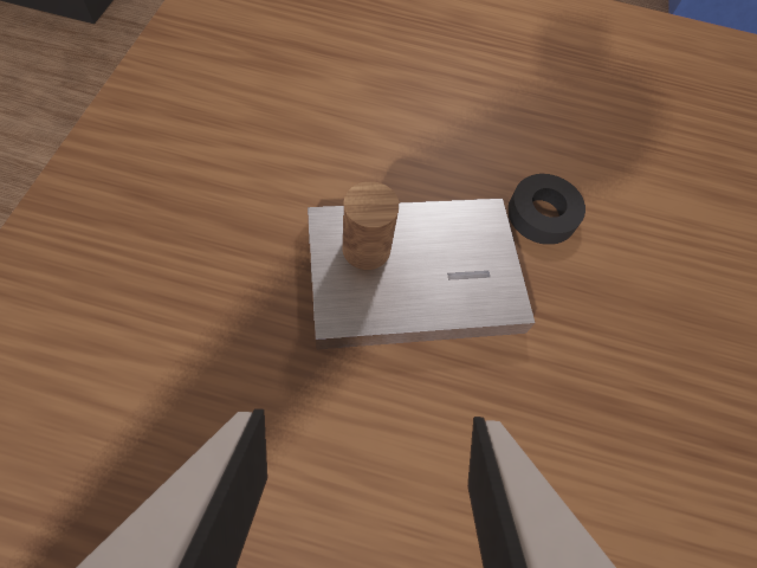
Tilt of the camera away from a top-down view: 27 degrees
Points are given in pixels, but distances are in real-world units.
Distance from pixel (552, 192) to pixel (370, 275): 19.4 centimetres
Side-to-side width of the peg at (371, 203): 4.0 centimetres
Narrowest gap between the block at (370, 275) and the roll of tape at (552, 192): 1.1 centimetres
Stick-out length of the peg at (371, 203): 6.2 centimetres
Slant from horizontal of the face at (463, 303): 0 degrees
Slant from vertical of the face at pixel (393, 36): 90 degrees
